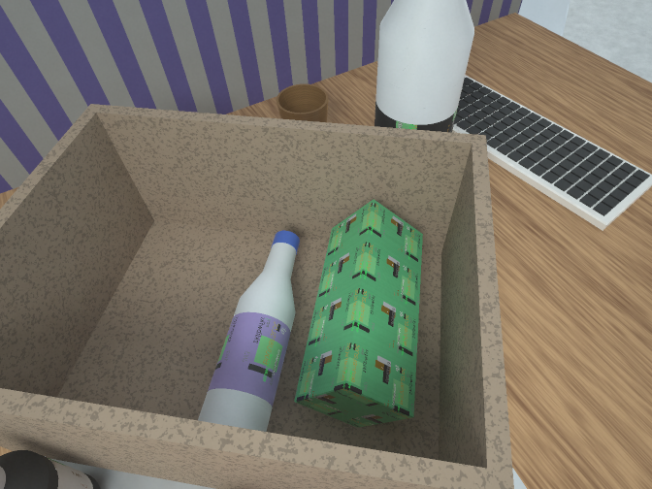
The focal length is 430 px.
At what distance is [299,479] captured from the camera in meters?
0.277

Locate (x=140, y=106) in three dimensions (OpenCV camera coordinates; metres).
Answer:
(-0.272, -0.203, 0.644)

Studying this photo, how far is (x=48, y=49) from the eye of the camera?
540 millimetres

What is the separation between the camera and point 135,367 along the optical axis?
1.488 ft

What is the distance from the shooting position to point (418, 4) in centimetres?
36.7

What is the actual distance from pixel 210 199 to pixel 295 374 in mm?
230

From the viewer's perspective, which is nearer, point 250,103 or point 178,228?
point 178,228

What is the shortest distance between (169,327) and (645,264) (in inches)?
21.92

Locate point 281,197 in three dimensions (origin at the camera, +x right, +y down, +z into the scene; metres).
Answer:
(-0.051, -0.054, 0.499)

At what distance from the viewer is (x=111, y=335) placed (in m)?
0.478

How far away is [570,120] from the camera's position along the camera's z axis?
0.679 metres

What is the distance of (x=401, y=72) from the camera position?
1.322 feet

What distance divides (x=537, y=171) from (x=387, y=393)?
15.86 inches

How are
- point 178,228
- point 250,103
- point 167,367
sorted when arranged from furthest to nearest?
point 250,103, point 178,228, point 167,367

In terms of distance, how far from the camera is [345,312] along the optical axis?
0.380 m

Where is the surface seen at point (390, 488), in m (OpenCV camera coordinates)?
(0.037, 0.141, 0.250)

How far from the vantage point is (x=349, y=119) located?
2.304 feet

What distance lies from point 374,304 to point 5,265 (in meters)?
0.309

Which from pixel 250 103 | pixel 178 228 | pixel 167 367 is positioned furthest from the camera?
pixel 250 103

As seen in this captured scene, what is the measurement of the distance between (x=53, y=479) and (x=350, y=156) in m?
0.360

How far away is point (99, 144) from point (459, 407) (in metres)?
0.426
